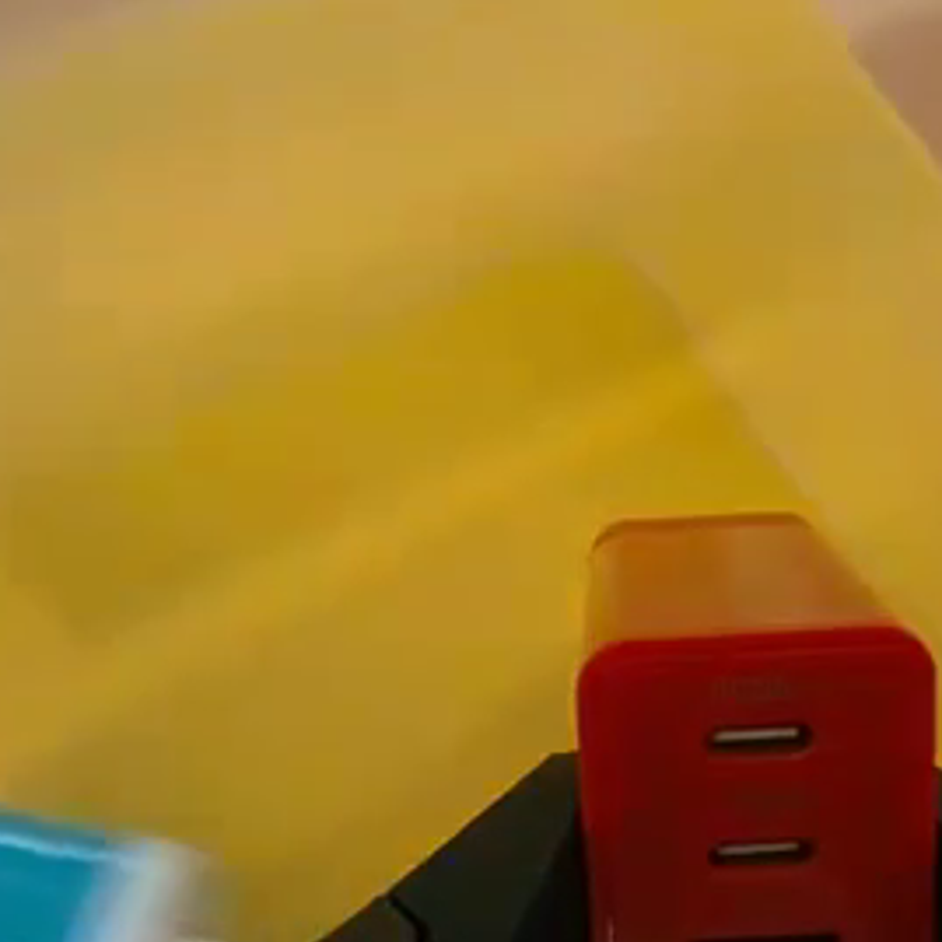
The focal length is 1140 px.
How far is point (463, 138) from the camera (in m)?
0.219
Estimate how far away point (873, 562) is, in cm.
20.2
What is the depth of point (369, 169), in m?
0.212
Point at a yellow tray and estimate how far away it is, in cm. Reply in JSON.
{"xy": [89, 421], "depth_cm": 18.6}
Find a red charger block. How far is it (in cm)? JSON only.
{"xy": [751, 684], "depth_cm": 8.4}
